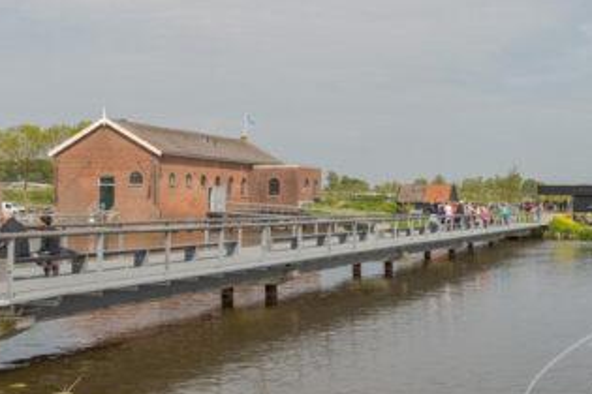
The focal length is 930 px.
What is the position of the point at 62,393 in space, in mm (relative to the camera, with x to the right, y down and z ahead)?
(-3489, 2949, 14556)

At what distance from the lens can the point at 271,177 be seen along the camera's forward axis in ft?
236

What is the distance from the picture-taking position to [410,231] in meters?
40.7

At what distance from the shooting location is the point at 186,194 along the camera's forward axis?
60.3 metres

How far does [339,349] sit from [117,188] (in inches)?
1599

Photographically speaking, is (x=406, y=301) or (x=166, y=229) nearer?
(x=166, y=229)

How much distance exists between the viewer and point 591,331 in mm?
20735

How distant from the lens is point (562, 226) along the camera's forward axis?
210 ft

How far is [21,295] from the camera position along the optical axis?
51.9 ft

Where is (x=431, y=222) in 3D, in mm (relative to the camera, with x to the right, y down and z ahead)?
(6512, 1216, 44487)

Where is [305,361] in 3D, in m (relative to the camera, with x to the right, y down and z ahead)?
(0.20, 3.11, 17.95)

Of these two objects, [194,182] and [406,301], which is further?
[194,182]

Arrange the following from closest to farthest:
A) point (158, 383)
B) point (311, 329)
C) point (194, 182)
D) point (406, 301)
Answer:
point (158, 383)
point (311, 329)
point (406, 301)
point (194, 182)

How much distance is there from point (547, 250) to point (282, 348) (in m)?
35.2

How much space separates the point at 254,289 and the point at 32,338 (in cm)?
1141

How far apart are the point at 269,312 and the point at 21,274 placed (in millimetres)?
9909

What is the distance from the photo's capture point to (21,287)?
1602 cm

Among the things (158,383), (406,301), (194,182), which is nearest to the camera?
(158,383)

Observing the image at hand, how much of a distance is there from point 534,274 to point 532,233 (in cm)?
2835

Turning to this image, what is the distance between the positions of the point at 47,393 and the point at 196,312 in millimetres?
10288

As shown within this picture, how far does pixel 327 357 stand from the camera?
60.1 ft

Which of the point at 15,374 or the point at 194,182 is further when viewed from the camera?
the point at 194,182

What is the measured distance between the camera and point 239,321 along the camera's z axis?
918 inches
